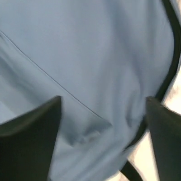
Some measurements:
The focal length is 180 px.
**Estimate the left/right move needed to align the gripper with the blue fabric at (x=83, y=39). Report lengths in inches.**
1.0 inches left.

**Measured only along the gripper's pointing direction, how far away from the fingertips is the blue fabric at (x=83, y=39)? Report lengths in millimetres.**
Approximately 86 millimetres.

